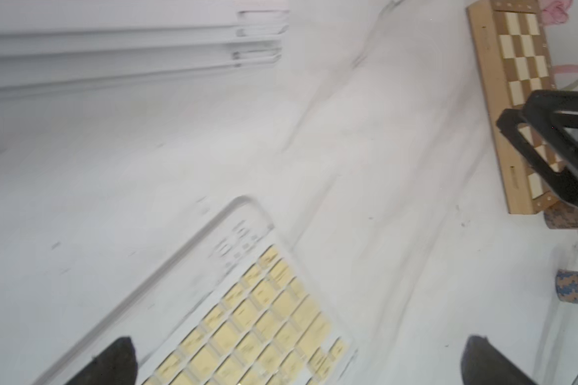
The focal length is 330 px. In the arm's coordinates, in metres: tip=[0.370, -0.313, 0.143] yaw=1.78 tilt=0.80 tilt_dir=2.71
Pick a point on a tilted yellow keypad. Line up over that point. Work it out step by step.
Tilted yellow keypad: pixel (241, 342)
Spot straight below the gripper: (189, 283)
Error right in the image ~ 0.035 m
Error up in the image ~ -0.038 m
Image right, in the arm's axes = (cos(yaw), sin(yaw)) = (cos(1.78), sin(1.78)) = (-0.208, 0.978)
Image up, in the arm's axes = (-sin(yaw), cos(yaw)) = (-0.978, -0.208)
Move = error right * image right + error up * image up = 0.035 * (-0.208, 0.978) + (-0.038) * (-0.978, -0.208) = (0.030, 0.042) m
Goal = tip + move = (0.370, -0.313) + (0.030, 0.042) = (0.400, -0.271) m
Length of the move = sqrt(0.030**2 + 0.042**2) = 0.052 m
Lined up to begin with (within 0.02 m)? 0.052 >= 0.02, so no
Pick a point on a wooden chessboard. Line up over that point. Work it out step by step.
Wooden chessboard: pixel (513, 49)
Spot straight below the gripper: (189, 283)
Error right in the image ~ 0.351 m
Error up in the image ~ 0.221 m
Image right, in the arm's axes = (cos(yaw), sin(yaw)) = (cos(1.78), sin(1.78)) = (-0.208, 0.978)
Image up, in the arm's axes = (-sin(yaw), cos(yaw)) = (-0.978, -0.208)
Move = error right * image right + error up * image up = 0.351 * (-0.208, 0.978) + 0.221 * (-0.978, -0.208) = (-0.289, 0.297) m
Goal = tip + move = (0.370, -0.313) + (-0.289, 0.297) = (0.081, -0.016) m
Length of the move = sqrt((-0.289)**2 + 0.297**2) = 0.414 m
Lined up to begin with (within 0.02 m)? 0.414 >= 0.02, so no
